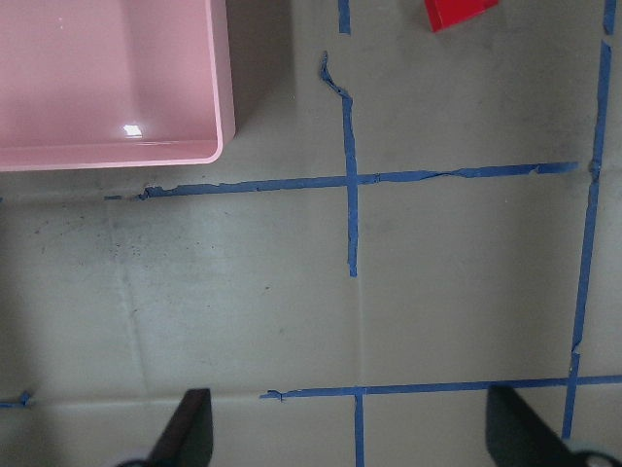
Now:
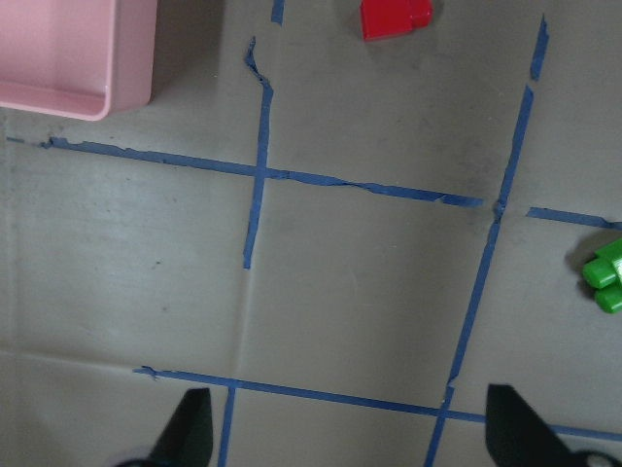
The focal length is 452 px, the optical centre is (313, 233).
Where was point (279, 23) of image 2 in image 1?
[347, 33]
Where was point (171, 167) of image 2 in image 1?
[265, 194]
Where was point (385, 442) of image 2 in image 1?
hidden
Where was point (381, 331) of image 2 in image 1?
[496, 312]
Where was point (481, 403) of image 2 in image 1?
[610, 364]
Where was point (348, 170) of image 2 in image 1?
[438, 161]
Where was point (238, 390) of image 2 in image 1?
[365, 397]
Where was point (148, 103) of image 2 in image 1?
[234, 137]
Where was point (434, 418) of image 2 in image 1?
[565, 388]
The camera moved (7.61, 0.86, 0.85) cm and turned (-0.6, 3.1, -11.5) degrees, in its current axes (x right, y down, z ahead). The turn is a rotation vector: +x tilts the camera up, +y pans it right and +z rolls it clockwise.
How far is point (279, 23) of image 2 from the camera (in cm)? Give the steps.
In image 1: (347, 33)
Lens distortion: small
Without the rotation = (347, 33) rotated by (0.6, -3.1, 11.5) degrees = (362, 37)
Shift in x = 362 - 279 = 83 px
Pixels from centre = 362 - 313 = 49 px
Depth = (focal length * move right - pixels from centre * move ahead) / shift = (452 * 7.61 - 49 * 0.85) / 83 = (3439.72 - 41.65) / 83 = 3398.07 / 83 = 40.9 cm
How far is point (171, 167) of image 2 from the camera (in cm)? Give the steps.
In image 1: (265, 194)
Lens distortion: small
Without the rotation = (265, 194) rotated by (0.6, -3.1, 11.5) degrees = (250, 178)
Shift in x = 250 - 171 = 79 px
Pixels from centre = 250 - 313 = -63 px
Depth = (focal length * move right - pixels from centre * move ahead) / shift = (452 * 7.61 - (-63) * 0.85) / 79 = (3439.72 - (-53.55)) / 79 = 3493.27 / 79 = 44.2 cm
